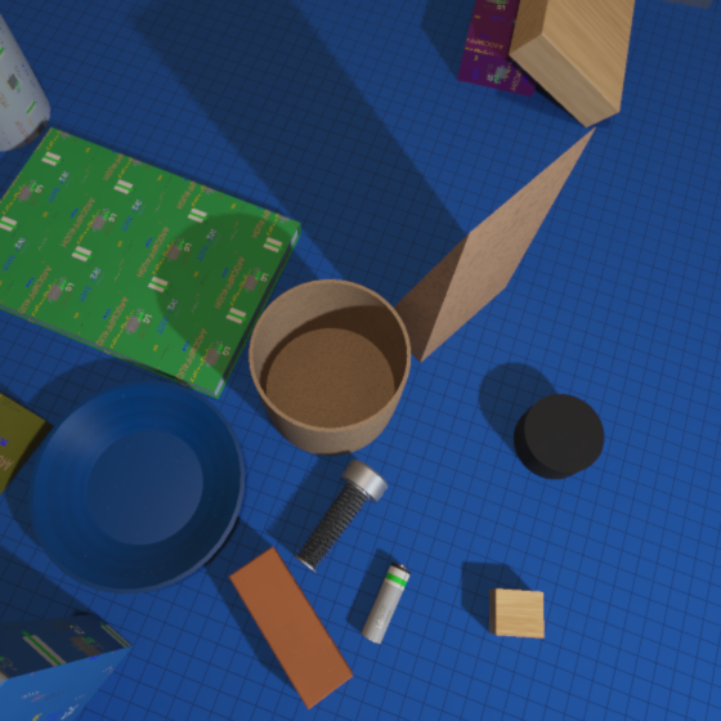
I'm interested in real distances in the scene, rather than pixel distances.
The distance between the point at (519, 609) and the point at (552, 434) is 118 mm.
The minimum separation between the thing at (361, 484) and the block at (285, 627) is 8 mm.
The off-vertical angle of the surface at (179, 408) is 55°.
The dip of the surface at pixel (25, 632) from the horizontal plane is 90°.
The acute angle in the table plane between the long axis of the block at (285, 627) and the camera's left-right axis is 56°.
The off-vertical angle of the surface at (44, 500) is 55°.
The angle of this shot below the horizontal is 71°.
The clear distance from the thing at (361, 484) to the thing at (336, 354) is 8 mm.
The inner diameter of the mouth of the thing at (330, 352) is 97 mm.
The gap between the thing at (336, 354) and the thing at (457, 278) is 14 mm.
